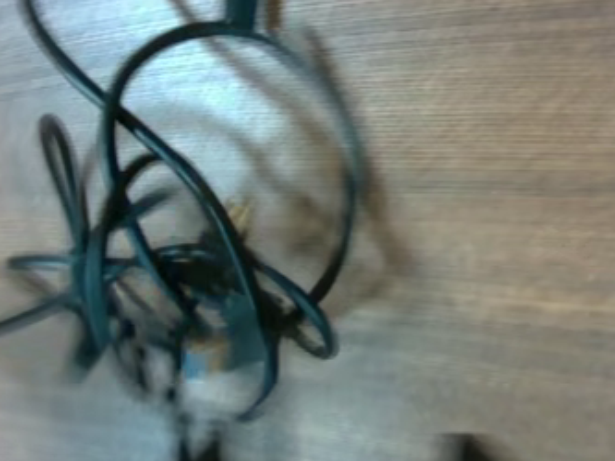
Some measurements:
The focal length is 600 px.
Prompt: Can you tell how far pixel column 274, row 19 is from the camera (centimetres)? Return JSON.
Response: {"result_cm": 24.7}

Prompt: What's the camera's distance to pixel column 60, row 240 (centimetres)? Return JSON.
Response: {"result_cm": 32.2}

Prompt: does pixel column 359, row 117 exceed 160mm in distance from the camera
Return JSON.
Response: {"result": true}

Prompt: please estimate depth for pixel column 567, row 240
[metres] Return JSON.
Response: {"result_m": 0.217}

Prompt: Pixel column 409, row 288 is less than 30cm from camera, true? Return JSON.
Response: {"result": true}

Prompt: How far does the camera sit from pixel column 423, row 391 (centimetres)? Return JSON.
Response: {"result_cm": 25.4}

